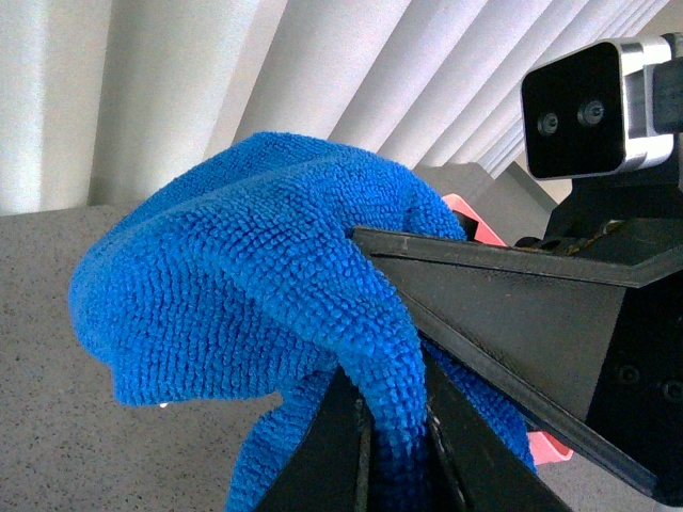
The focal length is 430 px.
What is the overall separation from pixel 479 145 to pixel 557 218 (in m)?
0.939

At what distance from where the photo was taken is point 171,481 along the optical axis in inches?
12.96

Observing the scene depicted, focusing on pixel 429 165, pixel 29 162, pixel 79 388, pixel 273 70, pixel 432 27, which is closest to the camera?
pixel 79 388

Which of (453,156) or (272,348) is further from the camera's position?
(453,156)

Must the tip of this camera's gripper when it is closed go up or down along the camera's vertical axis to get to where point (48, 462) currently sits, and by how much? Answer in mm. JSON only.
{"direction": "down", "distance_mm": 121}

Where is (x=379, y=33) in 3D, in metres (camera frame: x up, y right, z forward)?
(0.264, 0.044, 0.488)

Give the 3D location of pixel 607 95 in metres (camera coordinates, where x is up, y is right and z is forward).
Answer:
(0.050, 0.079, 0.125)

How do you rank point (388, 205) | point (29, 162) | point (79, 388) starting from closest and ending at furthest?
point (388, 205), point (79, 388), point (29, 162)

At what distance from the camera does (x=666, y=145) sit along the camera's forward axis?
0.418 feet

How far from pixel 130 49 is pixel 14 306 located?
0.809 feet

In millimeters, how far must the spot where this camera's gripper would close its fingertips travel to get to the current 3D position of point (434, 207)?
41

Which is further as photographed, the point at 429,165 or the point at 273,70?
the point at 429,165

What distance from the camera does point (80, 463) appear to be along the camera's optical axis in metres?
0.308

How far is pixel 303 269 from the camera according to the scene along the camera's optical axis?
77 millimetres

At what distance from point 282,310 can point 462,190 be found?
0.921 meters

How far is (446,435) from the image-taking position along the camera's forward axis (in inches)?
2.60

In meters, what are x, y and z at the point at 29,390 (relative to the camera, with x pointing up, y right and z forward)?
(-0.098, -0.238, 0.322)

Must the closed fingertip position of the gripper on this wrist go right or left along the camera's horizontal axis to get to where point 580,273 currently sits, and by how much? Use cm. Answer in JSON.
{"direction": "right", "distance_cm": 4.4}

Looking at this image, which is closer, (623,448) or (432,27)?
(623,448)

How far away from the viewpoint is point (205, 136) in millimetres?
463

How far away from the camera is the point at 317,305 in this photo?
0.073 meters

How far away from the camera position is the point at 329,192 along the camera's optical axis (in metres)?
0.095

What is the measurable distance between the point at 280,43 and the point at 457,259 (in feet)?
1.471

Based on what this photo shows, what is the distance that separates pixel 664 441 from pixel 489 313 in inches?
2.57

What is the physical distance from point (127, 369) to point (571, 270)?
0.101 meters

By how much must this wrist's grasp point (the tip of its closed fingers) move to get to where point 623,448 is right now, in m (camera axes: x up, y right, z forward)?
(-0.028, 0.066, 0.011)

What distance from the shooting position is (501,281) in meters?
0.095
